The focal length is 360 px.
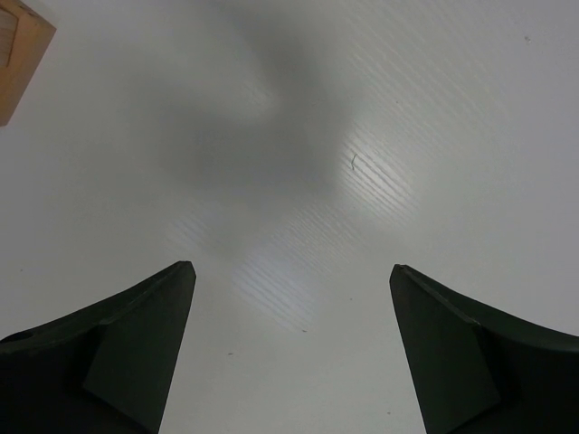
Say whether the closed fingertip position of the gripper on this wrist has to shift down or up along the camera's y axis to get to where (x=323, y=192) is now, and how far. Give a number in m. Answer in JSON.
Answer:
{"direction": "up", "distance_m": 0.042}

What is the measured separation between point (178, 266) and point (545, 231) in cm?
26.7

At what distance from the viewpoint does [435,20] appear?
8.44 inches

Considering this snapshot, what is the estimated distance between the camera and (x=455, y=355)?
89 mm

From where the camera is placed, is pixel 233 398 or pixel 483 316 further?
pixel 233 398

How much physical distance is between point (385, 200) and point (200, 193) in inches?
5.20

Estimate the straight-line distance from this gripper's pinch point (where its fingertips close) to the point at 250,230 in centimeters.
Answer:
11.8

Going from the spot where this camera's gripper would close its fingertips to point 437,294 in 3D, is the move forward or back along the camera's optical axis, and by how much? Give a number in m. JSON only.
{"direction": "back", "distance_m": 0.044}

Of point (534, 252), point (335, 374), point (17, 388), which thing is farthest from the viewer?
point (335, 374)

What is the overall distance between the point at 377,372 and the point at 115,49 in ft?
1.039

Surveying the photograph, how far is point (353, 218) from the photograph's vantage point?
260mm

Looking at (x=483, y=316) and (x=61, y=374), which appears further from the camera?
(x=483, y=316)

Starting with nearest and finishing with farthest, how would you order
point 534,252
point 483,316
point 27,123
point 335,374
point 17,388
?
point 17,388, point 483,316, point 27,123, point 534,252, point 335,374

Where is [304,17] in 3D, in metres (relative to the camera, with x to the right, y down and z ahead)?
(0.005, -0.123, 0.213)

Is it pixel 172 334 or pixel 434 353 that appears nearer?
pixel 434 353

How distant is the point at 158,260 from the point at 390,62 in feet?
0.704

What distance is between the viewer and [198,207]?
255mm

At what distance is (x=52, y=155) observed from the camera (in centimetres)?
24.1

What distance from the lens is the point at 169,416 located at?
328 millimetres

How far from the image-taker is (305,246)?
0.267 m

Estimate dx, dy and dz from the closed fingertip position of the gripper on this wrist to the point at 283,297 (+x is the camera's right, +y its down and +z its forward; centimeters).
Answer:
(-0.7, 3.8, 13.4)

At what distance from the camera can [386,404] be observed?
32.6cm

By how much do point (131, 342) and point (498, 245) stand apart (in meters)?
0.264

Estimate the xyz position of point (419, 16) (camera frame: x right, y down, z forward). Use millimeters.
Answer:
(75, -124, 214)

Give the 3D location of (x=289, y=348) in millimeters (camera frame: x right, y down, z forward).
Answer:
(-6, 108, 302)

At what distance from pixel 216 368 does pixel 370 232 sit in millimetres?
178

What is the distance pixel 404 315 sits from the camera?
0.429 ft
